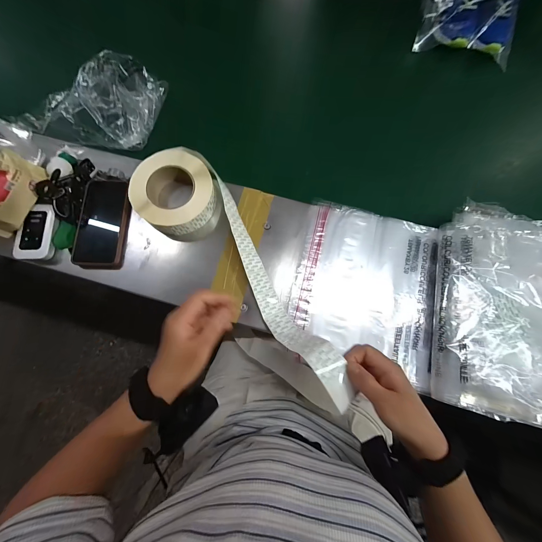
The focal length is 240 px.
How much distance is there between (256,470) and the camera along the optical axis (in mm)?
214

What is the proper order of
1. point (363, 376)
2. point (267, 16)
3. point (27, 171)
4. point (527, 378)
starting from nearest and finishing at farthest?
point (363, 376), point (527, 378), point (27, 171), point (267, 16)

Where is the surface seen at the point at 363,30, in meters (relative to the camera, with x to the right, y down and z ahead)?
(0.320, -0.835, 0.835)

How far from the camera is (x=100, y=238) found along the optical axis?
0.422m

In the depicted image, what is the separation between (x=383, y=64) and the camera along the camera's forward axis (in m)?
0.826

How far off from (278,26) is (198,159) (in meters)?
0.936

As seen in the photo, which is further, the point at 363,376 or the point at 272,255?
the point at 272,255

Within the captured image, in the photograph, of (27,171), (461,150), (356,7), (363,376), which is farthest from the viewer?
(356,7)

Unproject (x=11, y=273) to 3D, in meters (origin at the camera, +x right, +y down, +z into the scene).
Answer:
(-1.306, 0.010, 1.210)

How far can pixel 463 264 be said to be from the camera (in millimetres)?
377

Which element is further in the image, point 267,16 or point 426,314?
point 267,16

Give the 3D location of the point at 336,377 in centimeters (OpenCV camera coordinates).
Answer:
(7.8, 12.7, 28.8)

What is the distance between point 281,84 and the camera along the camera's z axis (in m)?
1.033

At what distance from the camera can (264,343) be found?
0.428m

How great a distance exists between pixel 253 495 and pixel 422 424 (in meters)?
0.192

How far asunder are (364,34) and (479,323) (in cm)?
102.1

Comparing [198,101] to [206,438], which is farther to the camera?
[198,101]

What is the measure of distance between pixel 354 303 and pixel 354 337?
54 mm

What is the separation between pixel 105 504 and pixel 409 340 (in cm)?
43.3

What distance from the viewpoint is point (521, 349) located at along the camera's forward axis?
0.345 m

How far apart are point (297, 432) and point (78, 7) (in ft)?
4.049

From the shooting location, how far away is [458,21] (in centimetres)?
51.2

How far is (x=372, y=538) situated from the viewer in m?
0.181
